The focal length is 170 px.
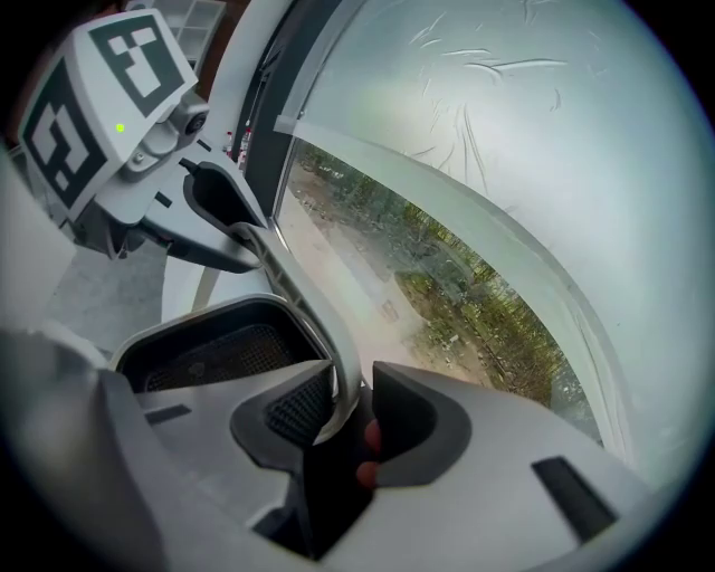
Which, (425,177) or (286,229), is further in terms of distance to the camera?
(286,229)

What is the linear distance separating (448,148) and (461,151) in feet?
0.06

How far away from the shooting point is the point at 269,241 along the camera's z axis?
0.348ft

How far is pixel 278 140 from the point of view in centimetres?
39.1

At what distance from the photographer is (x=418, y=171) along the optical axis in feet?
0.58

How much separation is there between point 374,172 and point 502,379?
588 millimetres

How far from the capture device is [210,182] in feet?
0.34

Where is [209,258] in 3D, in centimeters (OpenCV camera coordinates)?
(-10.1, -1.6, 9.4)

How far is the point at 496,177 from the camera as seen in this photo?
11.8 cm

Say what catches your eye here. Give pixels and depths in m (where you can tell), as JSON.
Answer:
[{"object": "handle", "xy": [348, 351], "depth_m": 0.099}, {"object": "basket", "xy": [212, 351]}]

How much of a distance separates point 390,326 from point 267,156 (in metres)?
0.62

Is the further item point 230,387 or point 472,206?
point 472,206

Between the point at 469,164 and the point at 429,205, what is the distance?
0.205 ft

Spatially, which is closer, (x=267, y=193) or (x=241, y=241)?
(x=241, y=241)

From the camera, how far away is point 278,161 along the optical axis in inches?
17.46

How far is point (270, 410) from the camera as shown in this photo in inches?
2.08

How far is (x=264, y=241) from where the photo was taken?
104mm

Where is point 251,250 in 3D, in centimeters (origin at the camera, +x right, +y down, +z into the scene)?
(-8.4, -2.5, 12.2)
